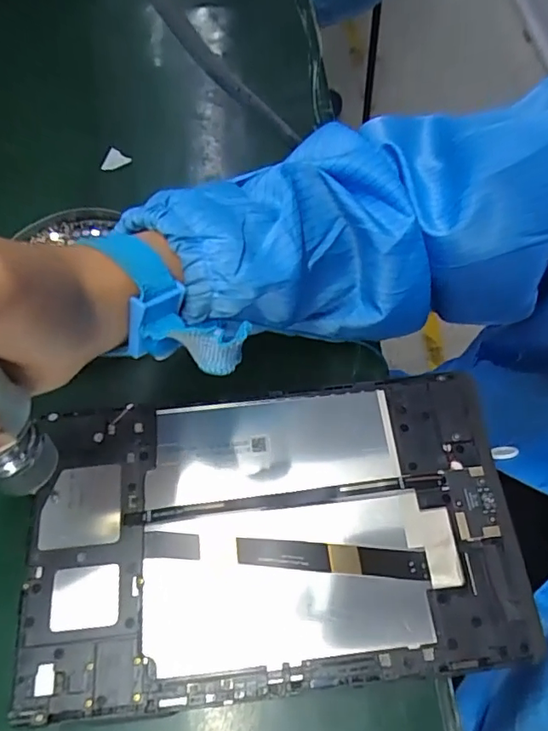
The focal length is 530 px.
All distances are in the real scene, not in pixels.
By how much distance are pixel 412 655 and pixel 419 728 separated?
0.123 ft

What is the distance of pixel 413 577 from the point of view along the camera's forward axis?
26.4 centimetres

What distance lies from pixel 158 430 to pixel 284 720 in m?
0.160

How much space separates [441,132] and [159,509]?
26.7 cm

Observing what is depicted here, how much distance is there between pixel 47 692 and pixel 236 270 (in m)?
0.209

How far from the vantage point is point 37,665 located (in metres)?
0.248

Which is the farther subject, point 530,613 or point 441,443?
point 441,443

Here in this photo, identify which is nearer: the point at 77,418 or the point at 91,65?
the point at 77,418

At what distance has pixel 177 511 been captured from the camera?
0.903 feet

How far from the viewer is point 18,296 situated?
14.8cm

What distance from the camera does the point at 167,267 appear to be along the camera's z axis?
221 mm

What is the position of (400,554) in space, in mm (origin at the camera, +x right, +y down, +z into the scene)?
(64, 96, 268)

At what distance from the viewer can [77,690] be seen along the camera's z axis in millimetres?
242

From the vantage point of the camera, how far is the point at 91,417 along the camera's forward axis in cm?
30.1

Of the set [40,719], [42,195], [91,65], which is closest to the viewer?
[40,719]

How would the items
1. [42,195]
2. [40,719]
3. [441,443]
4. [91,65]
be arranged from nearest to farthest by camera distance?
[40,719]
[441,443]
[42,195]
[91,65]

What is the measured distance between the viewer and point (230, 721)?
0.259 m

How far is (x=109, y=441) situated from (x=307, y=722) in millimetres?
175

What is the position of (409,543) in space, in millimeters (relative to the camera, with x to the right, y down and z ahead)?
(70, 92, 271)

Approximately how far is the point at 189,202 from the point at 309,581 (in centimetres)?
18.8

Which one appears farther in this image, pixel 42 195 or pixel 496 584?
pixel 42 195

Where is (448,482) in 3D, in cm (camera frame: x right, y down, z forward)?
(9.3, 6.2, 28.2)

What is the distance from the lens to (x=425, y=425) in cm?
29.6
